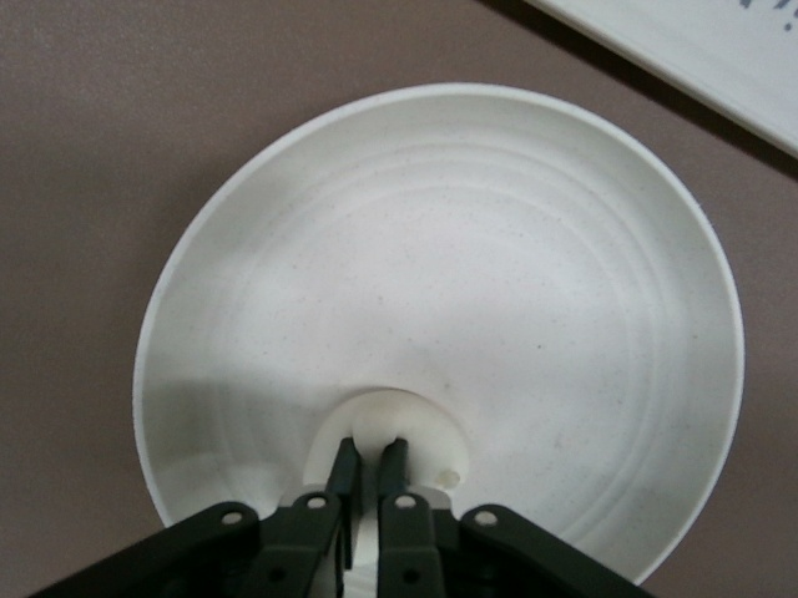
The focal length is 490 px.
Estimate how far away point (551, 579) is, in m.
0.093
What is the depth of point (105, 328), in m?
0.159
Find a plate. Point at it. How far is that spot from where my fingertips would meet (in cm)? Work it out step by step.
Where the fingertips would meet: pixel (372, 486), depth ≈ 16.4 cm
Plate: pixel (474, 274), depth ≈ 16.5 cm
Forward = object depth - fingertip depth = 16.5 - 16.4 = 0.1 cm
Right of the fingertips ≈ 3.5 cm
Down from the fingertips ≈ -7.2 cm
Distance = √(forward² + right² + down²) = √(0.1² + 3.5² + (-7.2)²) = 8.0 cm
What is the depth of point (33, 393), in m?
0.160
